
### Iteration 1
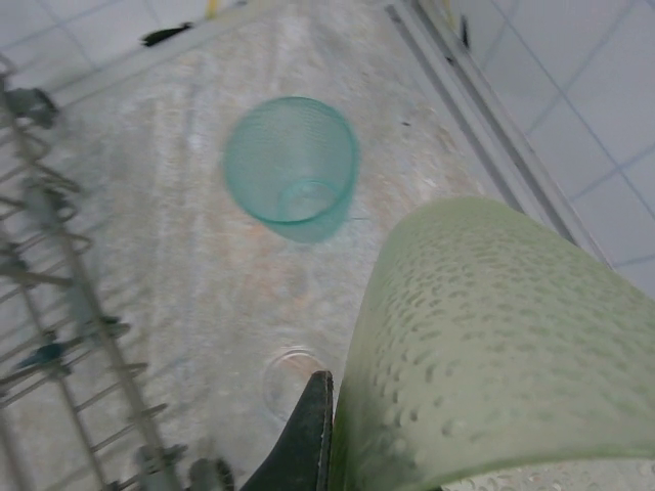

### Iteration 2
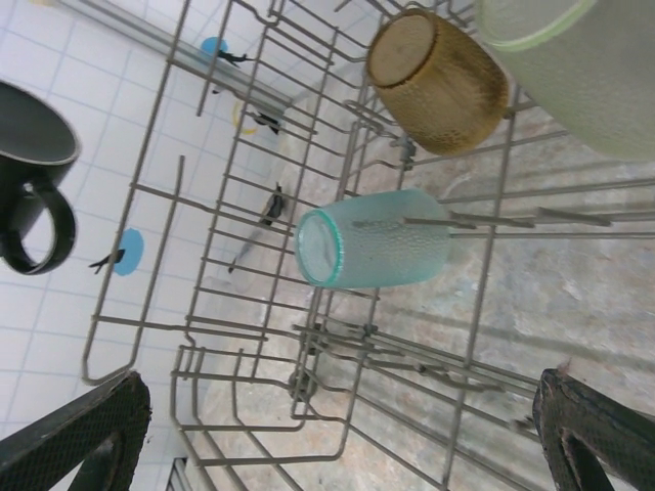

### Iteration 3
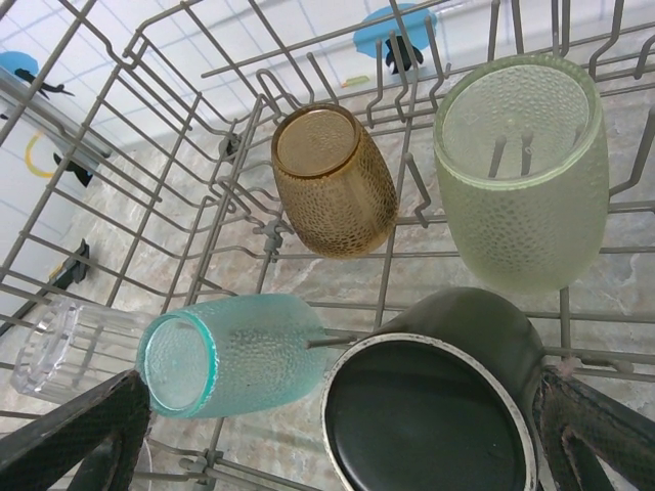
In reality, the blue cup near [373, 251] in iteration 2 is 0.067 metres wide.
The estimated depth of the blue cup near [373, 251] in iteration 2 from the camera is 0.268 metres.
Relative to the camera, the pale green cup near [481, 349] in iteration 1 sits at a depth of 0.059 metres.
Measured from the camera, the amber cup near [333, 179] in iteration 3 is 0.203 metres away.
